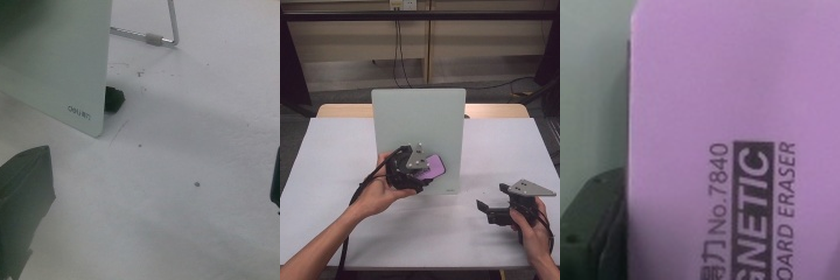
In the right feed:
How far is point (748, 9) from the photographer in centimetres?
8.4

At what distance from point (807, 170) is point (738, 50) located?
2.6 centimetres

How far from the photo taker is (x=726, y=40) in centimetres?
8.3

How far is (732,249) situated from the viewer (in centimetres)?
7.8

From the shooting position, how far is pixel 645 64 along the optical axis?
81 millimetres

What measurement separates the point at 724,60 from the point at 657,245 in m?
0.04

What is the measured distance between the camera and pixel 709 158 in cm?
7.9

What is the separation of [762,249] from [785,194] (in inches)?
0.44

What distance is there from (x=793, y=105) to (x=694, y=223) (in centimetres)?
2.9

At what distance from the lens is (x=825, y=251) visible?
0.260ft

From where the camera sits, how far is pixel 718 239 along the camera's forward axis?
78 mm

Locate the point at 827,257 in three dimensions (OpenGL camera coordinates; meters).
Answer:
(0.024, -0.022, -0.079)

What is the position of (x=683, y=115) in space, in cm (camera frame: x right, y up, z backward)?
(-0.3, 0.4, -8.0)

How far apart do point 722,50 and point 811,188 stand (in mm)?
31

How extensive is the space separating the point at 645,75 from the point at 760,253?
0.04 m

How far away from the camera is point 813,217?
0.262ft

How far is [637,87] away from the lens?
3.17 inches

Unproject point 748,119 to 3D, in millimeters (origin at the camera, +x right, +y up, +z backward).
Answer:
(9, 4, -81)
